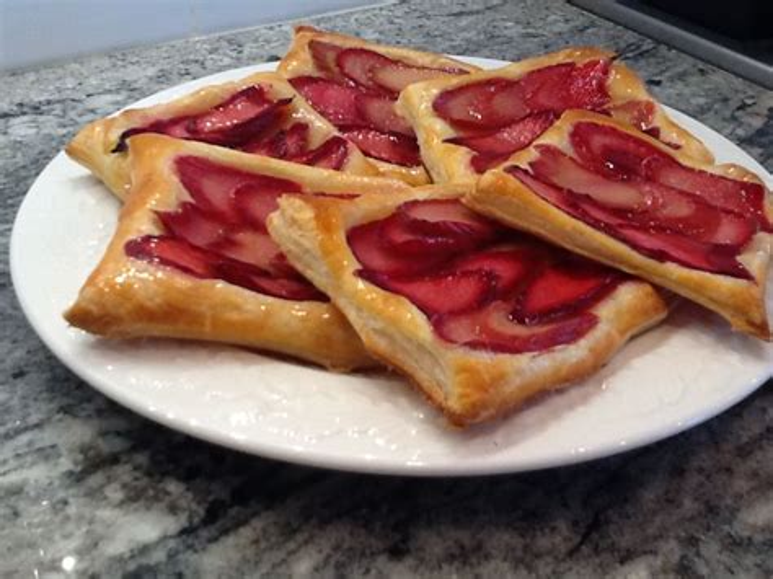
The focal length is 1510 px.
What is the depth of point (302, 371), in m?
0.419
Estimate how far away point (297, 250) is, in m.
0.434
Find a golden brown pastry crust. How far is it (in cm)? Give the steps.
Position in the image: (415, 333)
Edges: (271, 232), (591, 372)
Span in pixels = √((591 − 271)² + (372 − 232)²) = 349 px
Actual span ≈ 9.5 cm
Distance from the camera = focal length × actual span ÷ span in pixels = 1510 × 9.5 ÷ 349 = 41.1 cm
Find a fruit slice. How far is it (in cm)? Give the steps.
Position in the image: (509, 331)
Edges: (432, 325), (592, 328)
Span in pixels = √((592 − 432)² + (328 − 325)²) = 160 px
Actual span ≈ 4.4 cm
Distance from the camera = focal length × actual span ÷ span in pixels = 1510 × 4.4 ÷ 160 = 41.5 cm
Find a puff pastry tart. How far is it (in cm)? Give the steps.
Position in the image: (462, 297)
Edges: (269, 229), (615, 349)
Span in pixels = √((615 − 269)² + (349 − 229)²) = 366 px
Actual span ≈ 10.3 cm
Distance from the camera = focal length × actual span ÷ span in pixels = 1510 × 10.3 ÷ 366 = 42.5 cm
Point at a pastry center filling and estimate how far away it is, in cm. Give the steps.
Position in the image: (481, 278)
Edges: (348, 232), (596, 317)
Span in pixels = √((596 − 348)² + (317 − 232)²) = 262 px
Actual span ≈ 7.5 cm
Distance from the camera = focal length × actual span ÷ span in pixels = 1510 × 7.5 ÷ 262 = 43.2 cm
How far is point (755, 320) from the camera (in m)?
0.429
